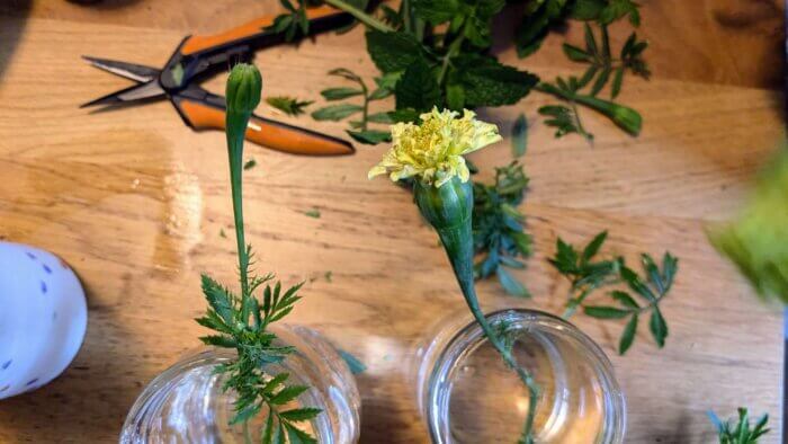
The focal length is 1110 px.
Is the yellow marigold flower located at [435, 147] the larger one, or is the orange shear handle located at [269, 132]? Return JSON.
Answer:
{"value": "orange shear handle"}
The green leaf located at [492, 81]: how long (mm)? Return JSON.
Answer:
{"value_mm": 69}
How much distance separates the camera from the scissors located at [214, 105] (mm)? Return JSON.
Answer:
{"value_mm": 591}
how long is the scissors located at [214, 105] actually, not in the image
Answer in mm. Return JSON.
Answer:
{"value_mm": 151}
I need the length of the leafy green sprig located at [501, 228]. Answer in mm. Return JSON.
Answer:
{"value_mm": 67}
